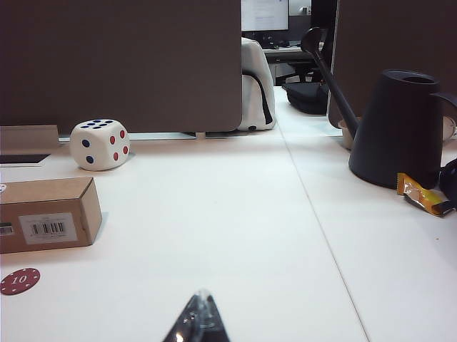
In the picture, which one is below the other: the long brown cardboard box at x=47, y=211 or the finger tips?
The finger tips
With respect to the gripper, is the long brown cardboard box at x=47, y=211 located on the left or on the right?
left
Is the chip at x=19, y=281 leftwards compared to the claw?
Yes
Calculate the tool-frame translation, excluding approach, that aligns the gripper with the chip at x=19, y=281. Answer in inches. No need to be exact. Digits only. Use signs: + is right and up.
(-9, -8)
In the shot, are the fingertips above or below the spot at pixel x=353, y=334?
Above
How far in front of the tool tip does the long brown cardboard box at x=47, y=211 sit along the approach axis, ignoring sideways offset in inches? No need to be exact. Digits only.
9
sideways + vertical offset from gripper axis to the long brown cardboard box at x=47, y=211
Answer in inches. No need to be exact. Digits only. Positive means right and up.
(-8, -6)
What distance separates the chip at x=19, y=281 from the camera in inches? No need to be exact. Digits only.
14
